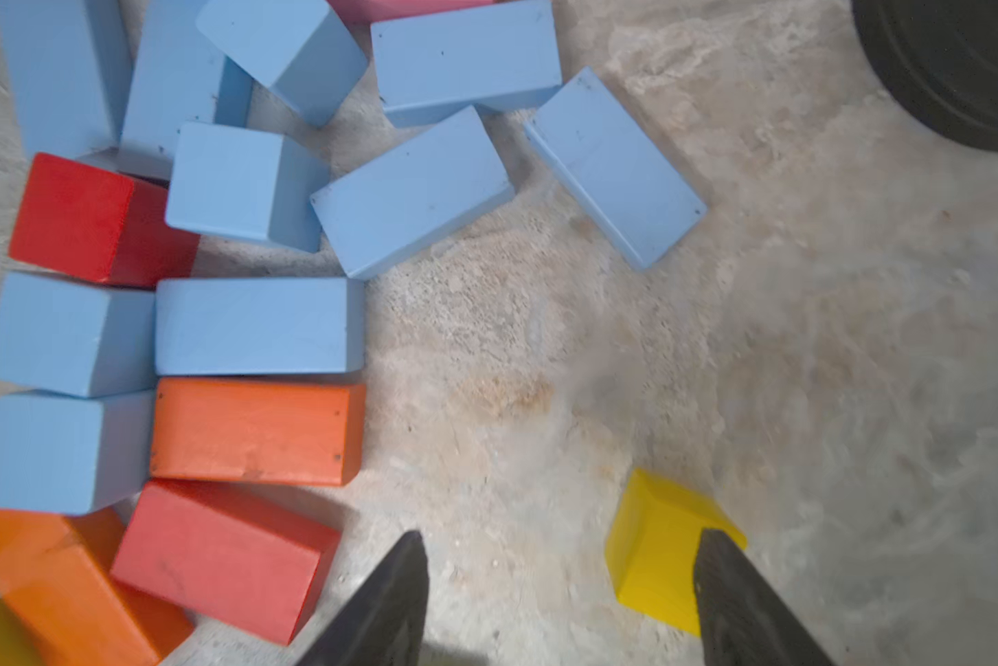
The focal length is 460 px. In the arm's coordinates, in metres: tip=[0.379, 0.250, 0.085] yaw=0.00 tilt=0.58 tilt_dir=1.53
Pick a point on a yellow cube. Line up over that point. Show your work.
Yellow cube: at (664, 550)
Going straight down, the gripper lands at: (557, 464)
Offset right in the image ≈ 0.031 m
Offset up in the image ≈ -0.016 m
Image right, in the arm's axes = (cos(yaw), sin(yaw)) = (cos(0.00), sin(0.00)) = (1.000, 0.000)
Image up, in the arm's axes = (-sin(yaw), cos(yaw)) = (0.000, 1.000)
Move = offset right × image right + offset up × image up = 0.031 × (1.000, 0.000) + (-0.016) × (0.000, 1.000) = (0.031, -0.016) m
Target = tip + move = (0.379, 0.250) + (0.031, -0.016) = (0.410, 0.234) m
Distance to move = √(0.031² + (-0.016)²) = 0.035 m
Lined up already (within 0.02 m)? 0.035 ≥ 0.02, so no
